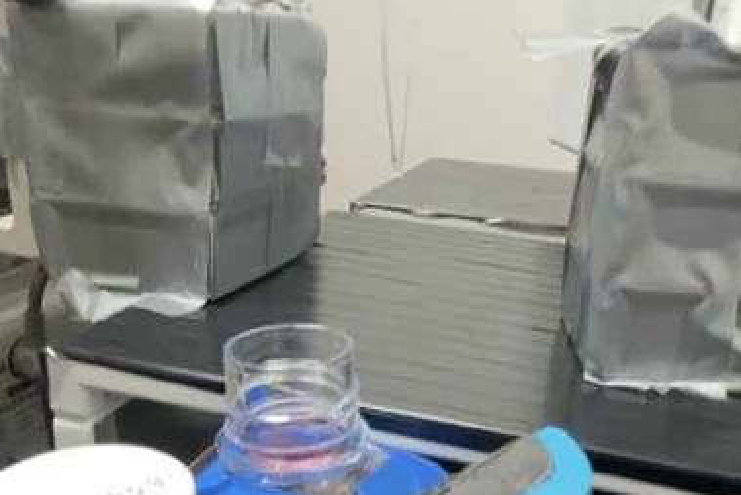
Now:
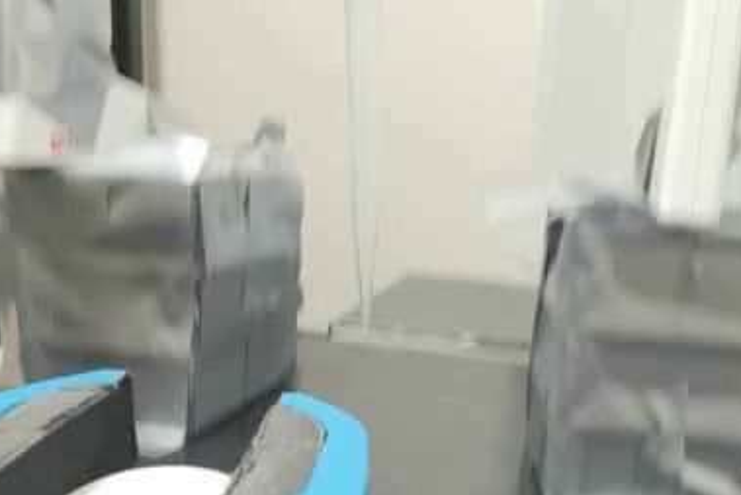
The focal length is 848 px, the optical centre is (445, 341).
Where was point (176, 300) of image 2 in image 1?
[193, 154]
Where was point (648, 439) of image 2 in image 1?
[699, 300]
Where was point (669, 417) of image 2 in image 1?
[723, 277]
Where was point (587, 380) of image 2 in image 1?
[636, 235]
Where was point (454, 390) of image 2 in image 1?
[484, 264]
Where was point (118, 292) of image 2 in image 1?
[131, 144]
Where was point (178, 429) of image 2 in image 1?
[199, 289]
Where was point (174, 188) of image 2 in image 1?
[188, 21]
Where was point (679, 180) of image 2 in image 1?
out of view
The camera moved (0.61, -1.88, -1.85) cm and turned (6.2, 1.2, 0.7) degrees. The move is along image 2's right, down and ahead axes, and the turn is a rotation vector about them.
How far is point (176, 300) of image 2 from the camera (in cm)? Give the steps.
Same point in image 1: (193, 154)
Lens distortion: small
Without the rotation = (193, 154) rotated by (-6.2, -1.2, -0.7) degrees = (176, 251)
Shift in y = 251 - 300 = -49 px
Pixels from centre = 251 - 341 = -90 px
Depth = (focal length × move down - pixels from centre × move ahead) / shift = (848 × (-1.88) - (-90) × (-1.85)) / (-49) = (-1594.24 - 166.5) / (-49) = -1760.74 / (-49) = 35.9 cm
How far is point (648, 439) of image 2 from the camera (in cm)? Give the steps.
Same point in image 1: (699, 300)
Lens distortion: small
Without the rotation = (699, 300) rotated by (-6.2, -1.2, -0.7) degrees = (680, 389)
Shift in y = 389 - 439 = -50 px
Pixels from centre = 389 - 341 = 48 px
Depth = (focal length × move down - pixels from centre × move ahead) / shift = (848 × (-1.88) - 48 × (-1.85)) / (-50) = (-1594.24 - (-88.8)) / (-50) = -1505.44 / (-50) = 30.1 cm
